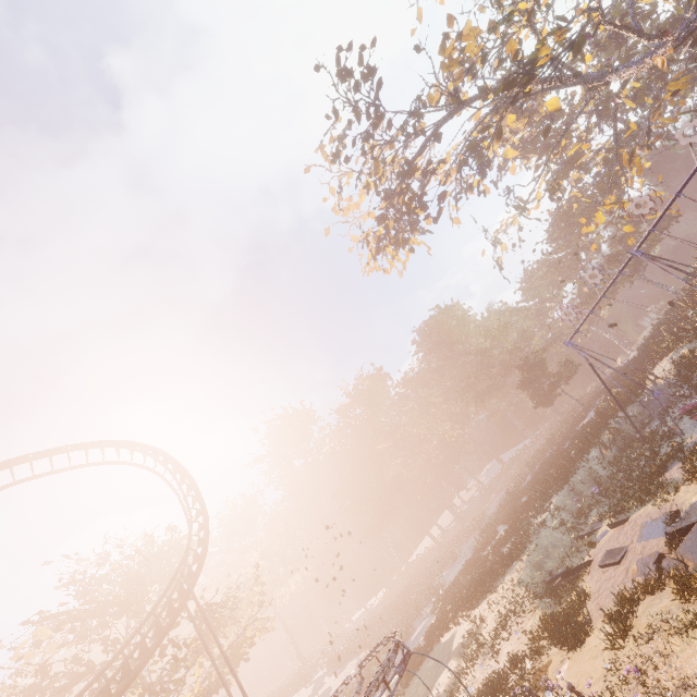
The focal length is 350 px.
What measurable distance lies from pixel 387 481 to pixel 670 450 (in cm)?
5015

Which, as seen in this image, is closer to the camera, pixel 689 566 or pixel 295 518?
pixel 689 566

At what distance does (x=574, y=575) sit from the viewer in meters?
14.0

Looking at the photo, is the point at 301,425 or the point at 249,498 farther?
the point at 301,425

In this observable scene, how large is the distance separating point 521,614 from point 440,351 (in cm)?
4808

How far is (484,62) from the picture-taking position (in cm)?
1783

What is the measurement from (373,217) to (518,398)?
4833cm

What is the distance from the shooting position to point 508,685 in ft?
39.5

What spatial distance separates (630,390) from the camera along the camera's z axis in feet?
82.9

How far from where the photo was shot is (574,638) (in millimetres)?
10445

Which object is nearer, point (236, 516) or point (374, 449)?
point (236, 516)

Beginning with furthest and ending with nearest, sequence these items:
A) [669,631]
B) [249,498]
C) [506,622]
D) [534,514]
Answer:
[249,498]
[534,514]
[506,622]
[669,631]

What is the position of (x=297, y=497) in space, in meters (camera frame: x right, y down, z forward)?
(-8.58, 25.19, 59.06)

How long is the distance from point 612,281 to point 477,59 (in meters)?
16.6

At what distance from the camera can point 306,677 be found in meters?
46.6

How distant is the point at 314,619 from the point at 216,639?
2823 inches

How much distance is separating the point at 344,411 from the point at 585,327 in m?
44.7

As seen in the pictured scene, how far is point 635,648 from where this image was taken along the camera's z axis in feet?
26.8

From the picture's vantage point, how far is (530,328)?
6075 cm

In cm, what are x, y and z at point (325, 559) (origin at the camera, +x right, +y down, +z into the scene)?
(-421, 3793, 6272)

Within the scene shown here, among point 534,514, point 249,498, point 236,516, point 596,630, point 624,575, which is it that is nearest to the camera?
point 596,630

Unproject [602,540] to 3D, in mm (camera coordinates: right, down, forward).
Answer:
(10894, 8235, 14930)

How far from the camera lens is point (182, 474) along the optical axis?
22.0 metres
